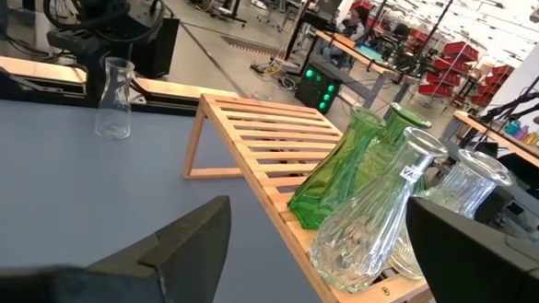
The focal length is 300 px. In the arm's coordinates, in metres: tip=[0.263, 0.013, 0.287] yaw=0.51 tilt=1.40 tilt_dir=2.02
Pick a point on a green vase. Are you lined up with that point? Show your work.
Green vase: pixel (326, 189)
Spot straight below the gripper: below the picture
Error right in the picture: about 0.058 m
Error up in the picture: about 0.167 m
Picture right, in the arm's axes = (cos(yaw), sin(yaw)) = (cos(0.51), sin(0.51)) = (0.873, 0.488)
Picture up, in the arm's axes = (-sin(yaw), cos(yaw)) = (-0.488, 0.873)
Move = error right * picture right + error up * picture up = 0.058 * (0.873, 0.488) + 0.167 * (-0.488, 0.873) = (-0.031, 0.174) m
Target = tip + move = (0.263, 0.013) + (-0.031, 0.174) = (0.232, 0.187) m
Length of the move = sqrt((-0.031)^2 + 0.174^2) = 0.177 m
Lined up (within 0.02 m)? 0.177 >= 0.02, so no
